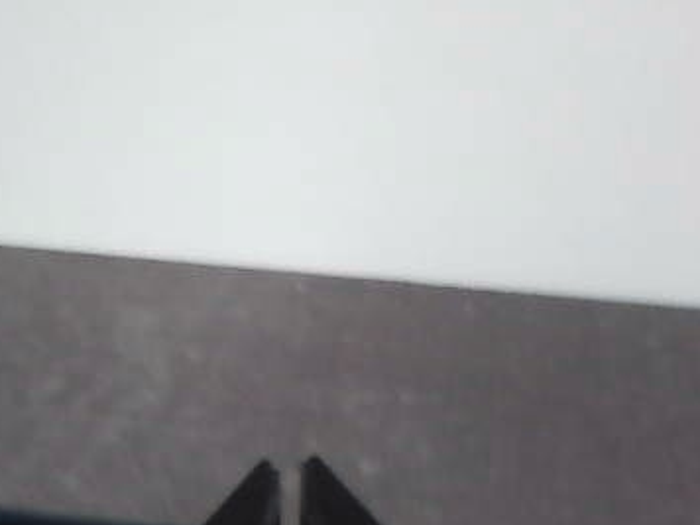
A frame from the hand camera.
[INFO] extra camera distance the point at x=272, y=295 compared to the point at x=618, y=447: 17.6 centimetres
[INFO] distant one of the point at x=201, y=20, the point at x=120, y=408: The point at x=201, y=20
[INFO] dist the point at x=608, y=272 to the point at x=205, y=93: 35.5 centimetres
